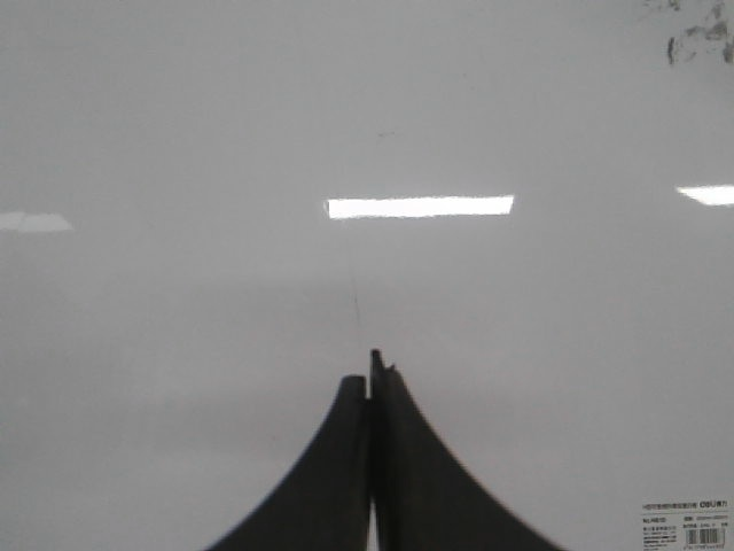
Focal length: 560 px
Input: Are the camera and the spot at (142, 44) separated by more than 16 centimeters?
Output: yes
Input: I need to know: is the printed label over 24 centimeters from the camera?
Output: yes
Input: Point to the whiteboard.
Output: (172, 138)
